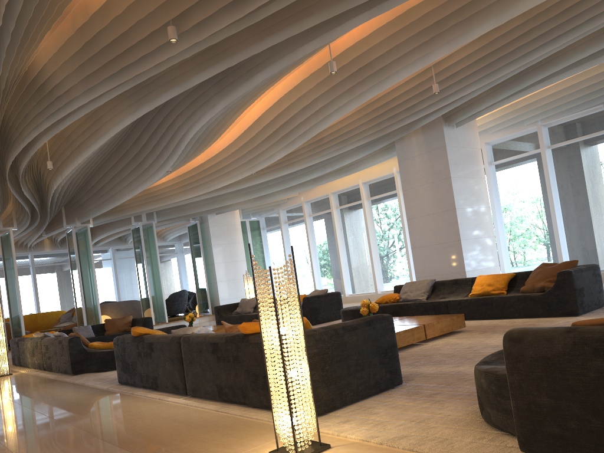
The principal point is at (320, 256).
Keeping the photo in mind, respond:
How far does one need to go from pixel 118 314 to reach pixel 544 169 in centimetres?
1421

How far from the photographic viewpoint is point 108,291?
22630 millimetres

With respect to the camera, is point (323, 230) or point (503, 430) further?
point (323, 230)

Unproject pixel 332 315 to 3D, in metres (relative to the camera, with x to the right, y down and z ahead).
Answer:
(0.26, 1.18, 10.55)

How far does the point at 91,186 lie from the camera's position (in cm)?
1275

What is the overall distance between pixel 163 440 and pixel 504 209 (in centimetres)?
1056

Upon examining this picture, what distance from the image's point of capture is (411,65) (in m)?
7.13

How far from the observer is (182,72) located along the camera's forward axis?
21.0ft

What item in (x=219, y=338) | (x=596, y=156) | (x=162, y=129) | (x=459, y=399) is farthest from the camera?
(x=596, y=156)

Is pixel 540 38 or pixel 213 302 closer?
pixel 540 38

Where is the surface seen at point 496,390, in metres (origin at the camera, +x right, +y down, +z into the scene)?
(0.90, 0.69, 2.68)

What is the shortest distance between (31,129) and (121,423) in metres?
5.05

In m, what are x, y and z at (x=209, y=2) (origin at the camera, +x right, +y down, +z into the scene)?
(-1.06, -2.44, 5.01)

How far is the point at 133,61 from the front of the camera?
18.9 ft

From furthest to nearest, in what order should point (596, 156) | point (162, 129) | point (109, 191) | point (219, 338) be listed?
point (109, 191), point (596, 156), point (162, 129), point (219, 338)

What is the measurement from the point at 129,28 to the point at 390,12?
3045 mm

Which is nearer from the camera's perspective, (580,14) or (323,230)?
(580,14)

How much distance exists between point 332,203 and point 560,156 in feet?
23.3

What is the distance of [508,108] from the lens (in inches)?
440

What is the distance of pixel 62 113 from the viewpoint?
22.4 ft

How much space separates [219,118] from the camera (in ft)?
27.6

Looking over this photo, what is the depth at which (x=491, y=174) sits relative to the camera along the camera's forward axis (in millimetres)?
12333

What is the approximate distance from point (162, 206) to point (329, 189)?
509cm
